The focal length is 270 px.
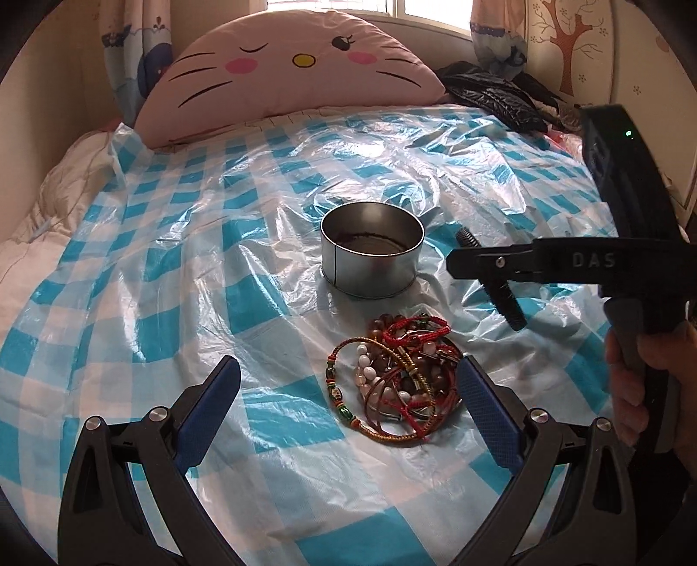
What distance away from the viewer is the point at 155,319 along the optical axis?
21.6 centimetres

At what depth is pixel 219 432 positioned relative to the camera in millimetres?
139

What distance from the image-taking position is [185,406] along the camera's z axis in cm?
7.1

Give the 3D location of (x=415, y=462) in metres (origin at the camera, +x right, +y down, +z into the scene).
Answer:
(0.040, 0.105, 0.129)

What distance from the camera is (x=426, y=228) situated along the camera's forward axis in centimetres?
30.5

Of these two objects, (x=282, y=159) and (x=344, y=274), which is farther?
(x=282, y=159)

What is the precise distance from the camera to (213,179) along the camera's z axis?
1.533 feet

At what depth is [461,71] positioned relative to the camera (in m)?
0.823

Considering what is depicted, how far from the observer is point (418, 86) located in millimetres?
736

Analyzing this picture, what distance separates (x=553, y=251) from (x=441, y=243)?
0.682ft

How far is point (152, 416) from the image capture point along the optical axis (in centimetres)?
6.0

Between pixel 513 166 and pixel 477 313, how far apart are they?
1.442 feet

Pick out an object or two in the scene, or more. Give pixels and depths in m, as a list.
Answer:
- round metal tin (370, 279): 0.231 m
- blue-and-white checked plastic sheet (174, 261): 0.267 m
- pink cat-face pillow (296, 65): 0.617 m

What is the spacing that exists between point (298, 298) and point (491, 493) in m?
0.214

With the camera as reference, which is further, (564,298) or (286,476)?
(564,298)

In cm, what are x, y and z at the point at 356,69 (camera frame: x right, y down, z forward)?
(3.1, -69.3, 66.2)

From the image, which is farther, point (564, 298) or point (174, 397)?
point (564, 298)

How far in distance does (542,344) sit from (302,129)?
723 mm
